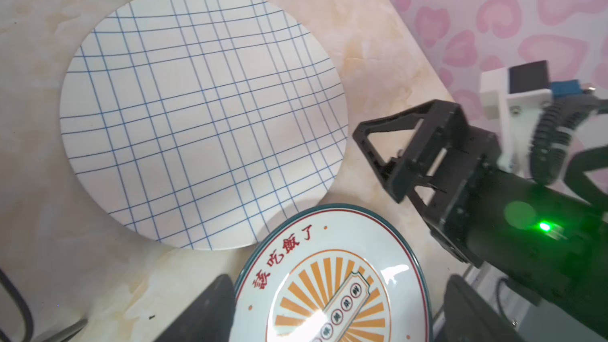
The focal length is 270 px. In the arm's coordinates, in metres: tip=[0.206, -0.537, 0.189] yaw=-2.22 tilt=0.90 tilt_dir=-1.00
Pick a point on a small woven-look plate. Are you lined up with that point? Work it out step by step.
Small woven-look plate: at (203, 104)
Going straight down, the gripper lands at: (258, 265)
Gap right in the image ≈ -0.064 m
Gap up in the image ≈ 0.137 m
Image right, in the arm's axes = (cos(yaw), sin(yaw)) = (cos(-2.22), sin(-2.22)) = (-0.605, -0.797)
Image up, in the arm's axes = (-sin(yaw), cos(yaw)) = (0.797, -0.605)
Move = gap right * image right + gap up * image up = -0.064 * (-0.605, -0.797) + 0.137 * (0.797, -0.605) = (0.148, -0.032) m
Target = tip + move = (0.206, -0.537) + (0.148, -0.032) = (0.354, -0.569) m
Length of the move = sqrt(0.148^2 + (-0.032)^2) = 0.151 m
Lined up (within 0.02 m)? 0.151 >= 0.02, so no
